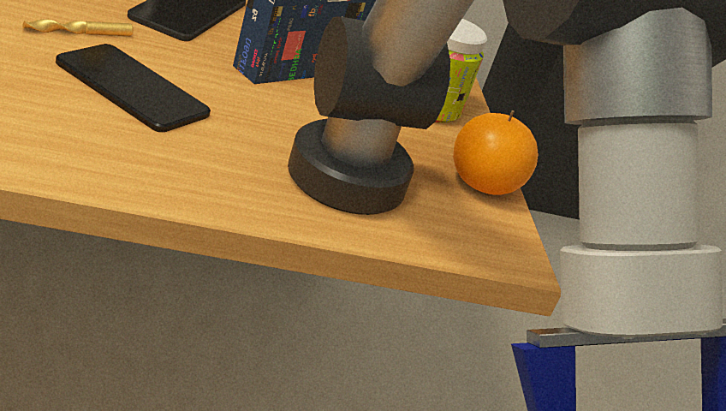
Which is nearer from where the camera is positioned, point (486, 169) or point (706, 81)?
point (706, 81)

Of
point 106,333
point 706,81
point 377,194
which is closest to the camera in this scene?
point 706,81

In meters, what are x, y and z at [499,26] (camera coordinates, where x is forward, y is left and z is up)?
(3.367, -0.490, 0.644)

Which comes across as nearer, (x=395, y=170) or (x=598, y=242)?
(x=598, y=242)

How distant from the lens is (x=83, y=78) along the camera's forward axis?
84.5 cm

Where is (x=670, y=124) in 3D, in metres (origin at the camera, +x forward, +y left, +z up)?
(0.395, -0.130, 0.034)

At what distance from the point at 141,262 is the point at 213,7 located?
779 millimetres

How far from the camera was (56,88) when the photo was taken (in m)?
0.827

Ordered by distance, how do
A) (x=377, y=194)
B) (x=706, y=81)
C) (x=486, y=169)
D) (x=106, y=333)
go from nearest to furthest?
(x=706, y=81) → (x=377, y=194) → (x=486, y=169) → (x=106, y=333)

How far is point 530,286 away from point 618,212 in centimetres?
38.9

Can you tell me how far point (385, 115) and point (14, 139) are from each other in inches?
11.67

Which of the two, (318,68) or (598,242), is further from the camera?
(318,68)

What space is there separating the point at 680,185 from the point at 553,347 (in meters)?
0.087

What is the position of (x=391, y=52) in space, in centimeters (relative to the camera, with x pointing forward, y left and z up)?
(71.5, -2.2, 11.7)

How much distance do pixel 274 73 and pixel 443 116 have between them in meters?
0.180

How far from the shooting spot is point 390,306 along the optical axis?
1.821m

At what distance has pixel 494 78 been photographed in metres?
2.454

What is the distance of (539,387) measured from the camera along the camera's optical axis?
1.326ft

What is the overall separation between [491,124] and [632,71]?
465mm

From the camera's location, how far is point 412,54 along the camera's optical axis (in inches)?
28.04

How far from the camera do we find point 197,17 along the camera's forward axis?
1.018 metres

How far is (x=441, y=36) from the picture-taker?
701 mm

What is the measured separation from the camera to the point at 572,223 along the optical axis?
90.54 inches
